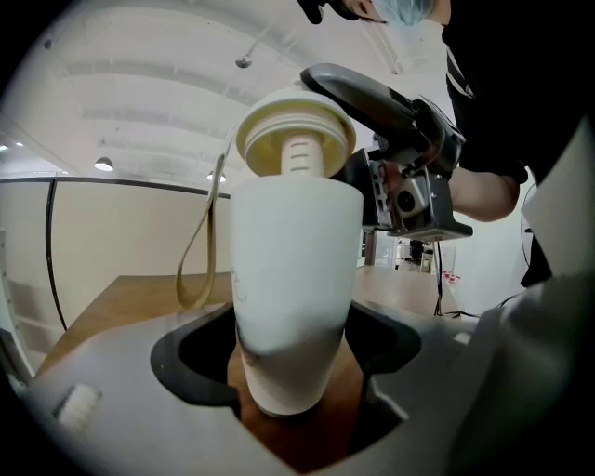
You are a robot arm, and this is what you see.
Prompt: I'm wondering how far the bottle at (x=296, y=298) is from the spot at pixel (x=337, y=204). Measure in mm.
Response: ~42 mm.

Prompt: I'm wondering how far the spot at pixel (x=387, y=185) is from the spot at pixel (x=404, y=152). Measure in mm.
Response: ~40 mm.

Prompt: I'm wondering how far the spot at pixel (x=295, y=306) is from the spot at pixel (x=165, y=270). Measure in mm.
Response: ~482 mm.

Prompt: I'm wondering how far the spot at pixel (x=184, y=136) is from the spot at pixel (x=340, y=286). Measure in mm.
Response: ~4997 mm.

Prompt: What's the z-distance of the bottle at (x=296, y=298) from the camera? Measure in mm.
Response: ~54 mm.

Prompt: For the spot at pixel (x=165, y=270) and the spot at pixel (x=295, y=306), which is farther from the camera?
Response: The spot at pixel (x=165, y=270).

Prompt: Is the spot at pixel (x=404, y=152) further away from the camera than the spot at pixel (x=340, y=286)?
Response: Yes.

